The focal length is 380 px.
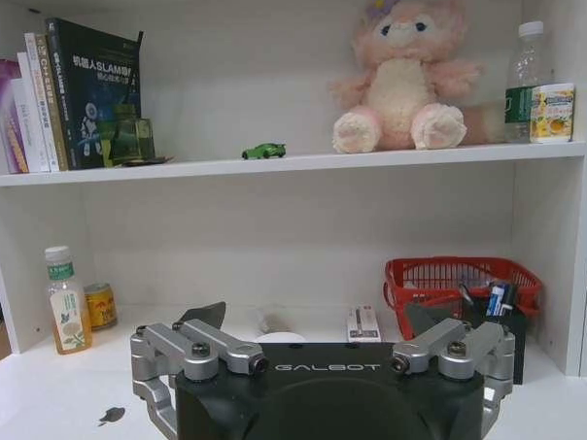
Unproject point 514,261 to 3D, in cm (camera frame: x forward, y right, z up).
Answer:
(74.8, 43.8, -8.3)

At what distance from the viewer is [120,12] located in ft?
2.654

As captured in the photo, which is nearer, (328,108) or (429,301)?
(429,301)

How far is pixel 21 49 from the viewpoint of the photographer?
76.3cm

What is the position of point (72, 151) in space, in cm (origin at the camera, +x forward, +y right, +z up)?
(68.7, -39.8, 12.4)

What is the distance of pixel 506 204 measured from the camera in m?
0.749

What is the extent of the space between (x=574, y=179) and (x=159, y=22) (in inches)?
31.80

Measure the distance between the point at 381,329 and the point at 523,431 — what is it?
30.4 centimetres

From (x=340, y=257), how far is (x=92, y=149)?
0.541m

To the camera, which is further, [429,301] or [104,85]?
[104,85]

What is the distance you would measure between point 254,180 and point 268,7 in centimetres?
34.6

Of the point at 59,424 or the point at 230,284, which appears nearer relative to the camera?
the point at 59,424

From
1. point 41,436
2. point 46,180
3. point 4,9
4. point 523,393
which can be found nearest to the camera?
point 41,436

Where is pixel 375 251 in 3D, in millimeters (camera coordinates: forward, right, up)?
(815, 176, -67)

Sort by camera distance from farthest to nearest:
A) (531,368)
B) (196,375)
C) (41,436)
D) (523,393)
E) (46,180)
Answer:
1. (46,180)
2. (531,368)
3. (523,393)
4. (41,436)
5. (196,375)

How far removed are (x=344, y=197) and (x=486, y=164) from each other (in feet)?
0.932

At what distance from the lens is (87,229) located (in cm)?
92.7

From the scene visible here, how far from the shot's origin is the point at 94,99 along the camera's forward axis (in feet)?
2.372

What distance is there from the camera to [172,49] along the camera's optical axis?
31.69 inches

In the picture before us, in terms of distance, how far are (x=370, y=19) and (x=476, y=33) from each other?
20.5cm

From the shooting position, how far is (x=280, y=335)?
0.557m

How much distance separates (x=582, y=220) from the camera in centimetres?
51.7

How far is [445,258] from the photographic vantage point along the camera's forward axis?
78.2 centimetres
